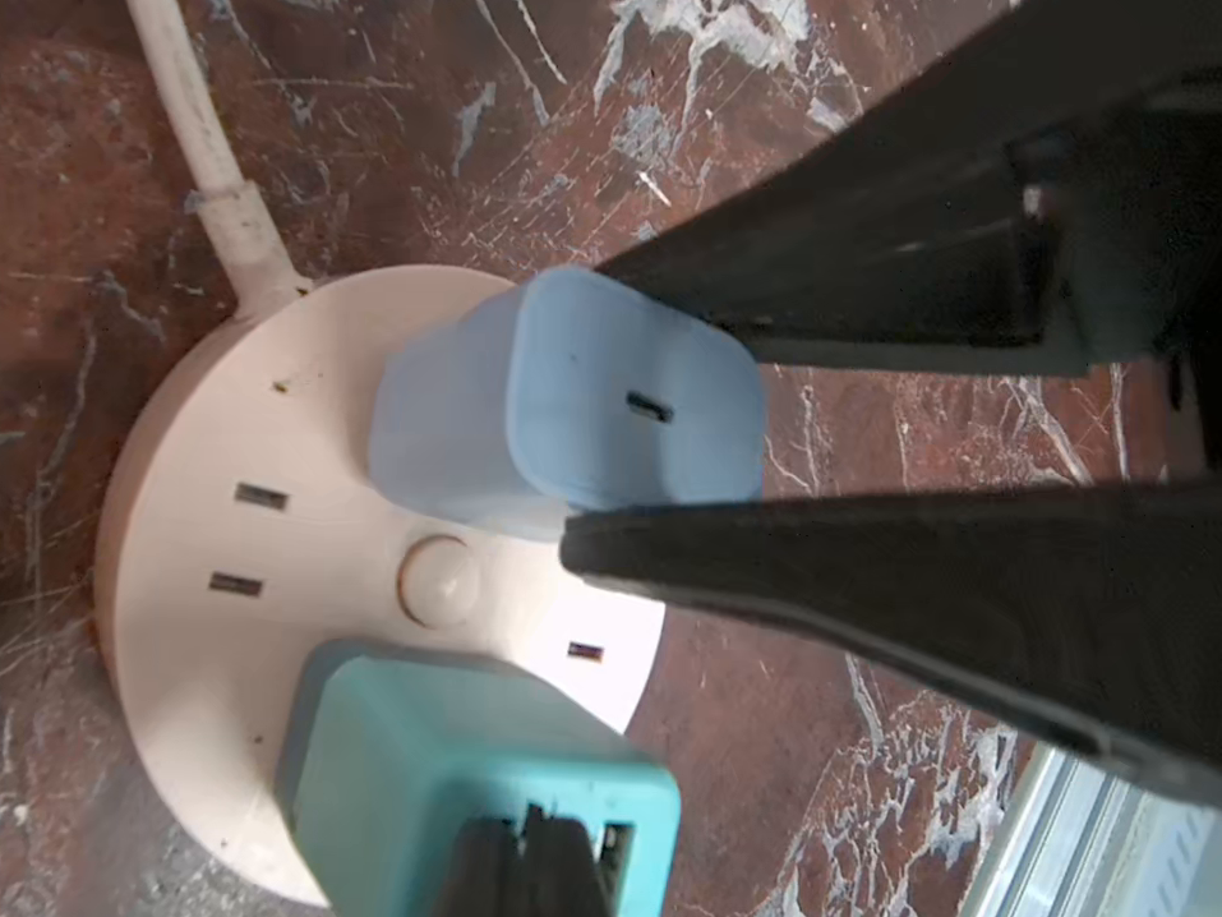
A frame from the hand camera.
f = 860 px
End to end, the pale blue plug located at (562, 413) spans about 58 millimetres.
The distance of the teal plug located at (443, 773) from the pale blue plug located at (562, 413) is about 40 millimetres.
